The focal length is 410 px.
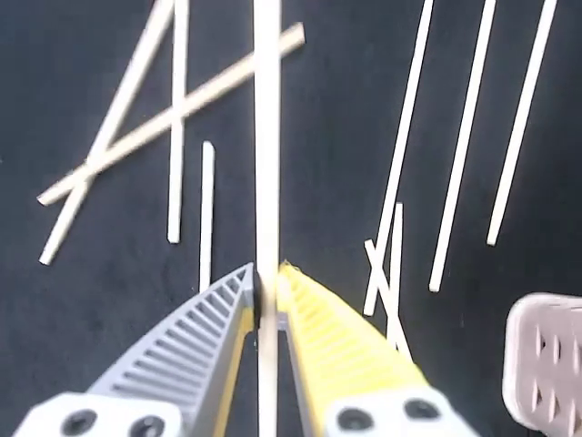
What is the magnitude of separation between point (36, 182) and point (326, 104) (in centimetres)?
19.2

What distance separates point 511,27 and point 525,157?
8.1 centimetres

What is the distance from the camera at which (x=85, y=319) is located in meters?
0.256

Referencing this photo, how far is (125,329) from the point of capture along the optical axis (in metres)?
0.254

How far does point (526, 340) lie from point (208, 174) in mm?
203

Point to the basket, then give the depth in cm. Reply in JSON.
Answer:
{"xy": [546, 363], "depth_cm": 20.1}

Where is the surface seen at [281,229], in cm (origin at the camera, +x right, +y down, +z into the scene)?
(0.0, 1.0, 25.2)

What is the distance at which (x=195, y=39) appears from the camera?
0.268 meters

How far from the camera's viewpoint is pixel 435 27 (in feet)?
0.841

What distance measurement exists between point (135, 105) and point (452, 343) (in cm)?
24.1

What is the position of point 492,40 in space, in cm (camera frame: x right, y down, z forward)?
(12.8, -10.5, 25.3)

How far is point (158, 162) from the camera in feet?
0.862

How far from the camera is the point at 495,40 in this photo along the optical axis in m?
0.253

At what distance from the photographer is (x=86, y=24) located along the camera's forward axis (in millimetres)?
275

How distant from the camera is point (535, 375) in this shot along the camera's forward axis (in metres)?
0.210
